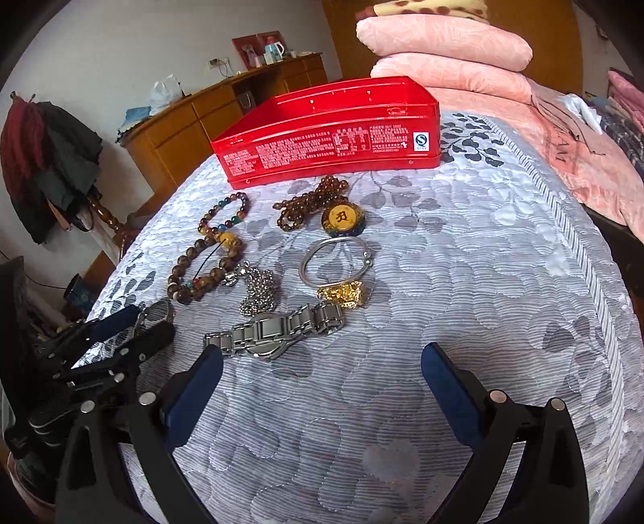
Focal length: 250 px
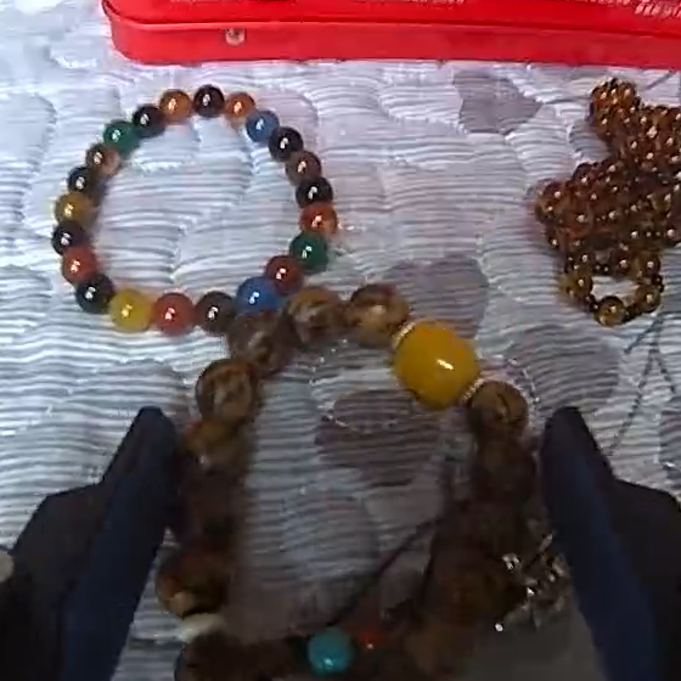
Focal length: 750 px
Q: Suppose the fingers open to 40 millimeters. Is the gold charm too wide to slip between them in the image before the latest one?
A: No
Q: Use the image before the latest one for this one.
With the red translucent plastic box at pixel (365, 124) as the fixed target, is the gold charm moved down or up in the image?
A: up
